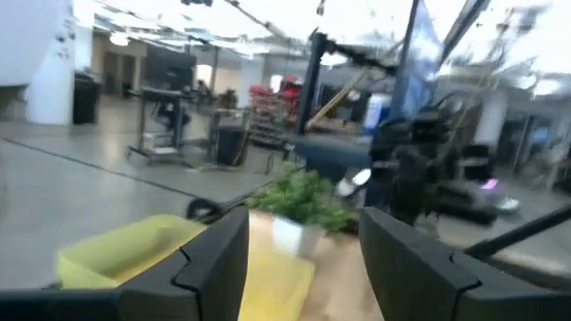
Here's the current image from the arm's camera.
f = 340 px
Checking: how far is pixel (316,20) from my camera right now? Approximately 3.730 metres
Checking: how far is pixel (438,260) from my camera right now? Approximately 0.070 metres
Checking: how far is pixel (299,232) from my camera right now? Approximately 0.504 metres
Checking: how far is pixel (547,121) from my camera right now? Approximately 3.306 metres
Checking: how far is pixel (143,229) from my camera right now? Approximately 0.450 metres
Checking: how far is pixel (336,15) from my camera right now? Approximately 3.671 metres
